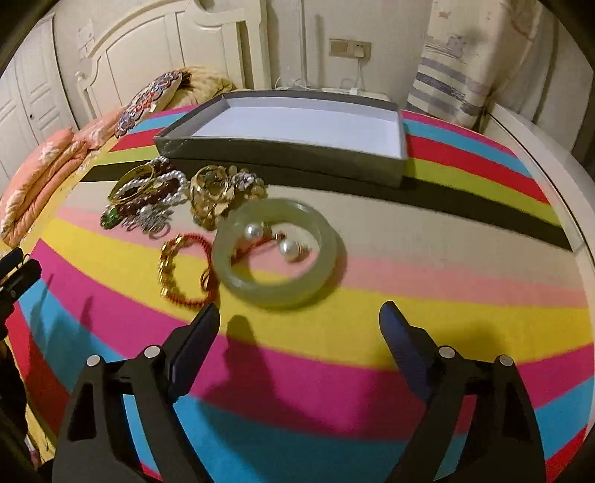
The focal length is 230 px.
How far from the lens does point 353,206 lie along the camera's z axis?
0.176 metres

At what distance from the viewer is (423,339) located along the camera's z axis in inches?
3.02

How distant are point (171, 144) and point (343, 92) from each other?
0.824 metres

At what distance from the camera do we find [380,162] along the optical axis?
170 mm

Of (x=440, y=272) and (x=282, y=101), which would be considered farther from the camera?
(x=282, y=101)

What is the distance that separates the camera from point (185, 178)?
7.23 inches

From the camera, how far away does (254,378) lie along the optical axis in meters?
0.106

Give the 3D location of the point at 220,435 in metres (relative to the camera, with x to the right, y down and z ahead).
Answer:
(-0.042, 0.100, 0.085)

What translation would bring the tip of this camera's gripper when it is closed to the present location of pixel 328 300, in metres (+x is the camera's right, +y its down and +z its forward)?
(0.016, -0.005, 0.003)

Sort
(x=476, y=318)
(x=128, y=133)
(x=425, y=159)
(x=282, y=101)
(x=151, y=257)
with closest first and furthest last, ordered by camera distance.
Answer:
(x=476, y=318), (x=151, y=257), (x=425, y=159), (x=282, y=101), (x=128, y=133)

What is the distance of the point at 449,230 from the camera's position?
160mm

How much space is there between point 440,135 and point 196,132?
36.2cm

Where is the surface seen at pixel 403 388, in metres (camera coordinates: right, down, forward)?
(0.056, 0.077, 0.097)

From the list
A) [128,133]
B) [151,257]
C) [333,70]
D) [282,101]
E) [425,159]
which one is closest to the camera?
[151,257]

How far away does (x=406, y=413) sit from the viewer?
3.48 inches

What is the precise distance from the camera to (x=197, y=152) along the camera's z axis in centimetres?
22.3

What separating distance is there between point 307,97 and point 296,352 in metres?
0.331

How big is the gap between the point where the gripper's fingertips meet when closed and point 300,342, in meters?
0.020

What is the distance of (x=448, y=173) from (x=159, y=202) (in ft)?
0.983

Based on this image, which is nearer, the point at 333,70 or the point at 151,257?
the point at 151,257

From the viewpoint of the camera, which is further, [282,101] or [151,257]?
[282,101]

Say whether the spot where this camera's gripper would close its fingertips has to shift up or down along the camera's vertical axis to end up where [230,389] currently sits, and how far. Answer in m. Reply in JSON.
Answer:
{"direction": "down", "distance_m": 0.040}

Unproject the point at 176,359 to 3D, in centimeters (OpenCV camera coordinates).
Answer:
(-4.4, 4.0, 6.6)

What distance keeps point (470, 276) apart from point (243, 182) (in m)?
0.193

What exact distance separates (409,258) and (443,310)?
0.142ft

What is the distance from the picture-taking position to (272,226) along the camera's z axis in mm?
161

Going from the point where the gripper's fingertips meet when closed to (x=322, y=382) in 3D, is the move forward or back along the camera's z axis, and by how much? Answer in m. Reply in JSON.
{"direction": "back", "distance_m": 0.025}
